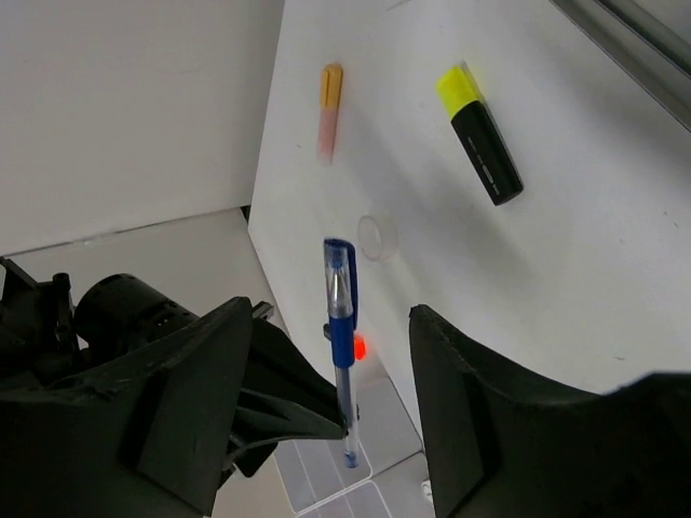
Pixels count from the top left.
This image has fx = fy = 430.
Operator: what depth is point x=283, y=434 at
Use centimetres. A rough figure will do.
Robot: 24 centimetres.
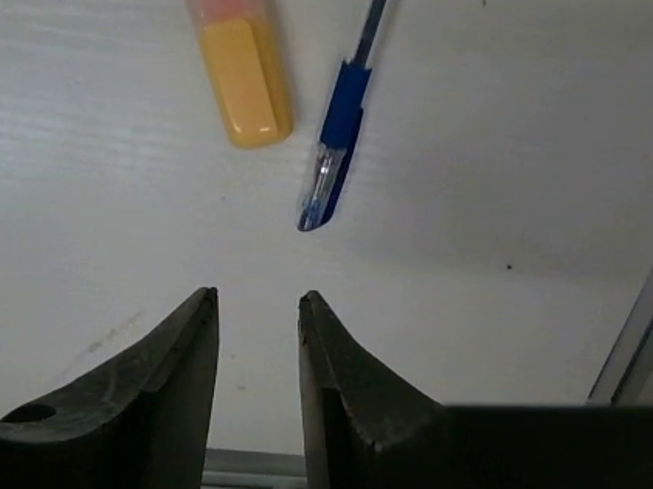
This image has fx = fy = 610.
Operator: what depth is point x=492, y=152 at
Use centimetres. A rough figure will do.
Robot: 23 centimetres.
